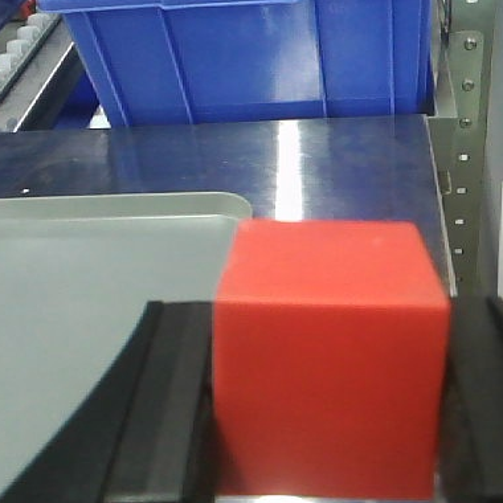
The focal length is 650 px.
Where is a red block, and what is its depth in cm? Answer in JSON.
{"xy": [328, 340], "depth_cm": 8.7}
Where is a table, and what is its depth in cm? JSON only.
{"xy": [336, 155], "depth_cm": 56.0}
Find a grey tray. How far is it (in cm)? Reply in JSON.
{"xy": [32, 307], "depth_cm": 42.4}
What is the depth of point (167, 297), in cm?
42.3
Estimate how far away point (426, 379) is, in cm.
9.3
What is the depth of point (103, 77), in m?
0.616
